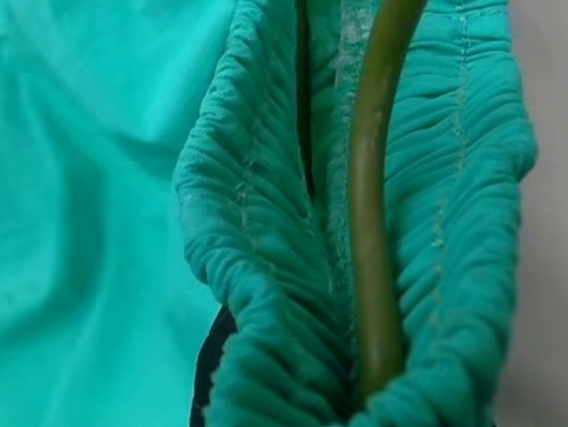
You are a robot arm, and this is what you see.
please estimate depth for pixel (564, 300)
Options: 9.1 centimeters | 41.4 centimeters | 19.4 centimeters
19.4 centimeters
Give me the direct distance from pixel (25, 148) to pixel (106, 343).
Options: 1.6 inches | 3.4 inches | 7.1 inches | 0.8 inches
3.4 inches
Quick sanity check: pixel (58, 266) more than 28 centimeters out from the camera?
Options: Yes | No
No
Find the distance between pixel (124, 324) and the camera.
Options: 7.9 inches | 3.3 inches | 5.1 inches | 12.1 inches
7.9 inches
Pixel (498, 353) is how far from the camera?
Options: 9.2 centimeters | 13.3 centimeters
9.2 centimeters
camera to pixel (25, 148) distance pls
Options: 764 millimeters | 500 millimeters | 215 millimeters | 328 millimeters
215 millimeters
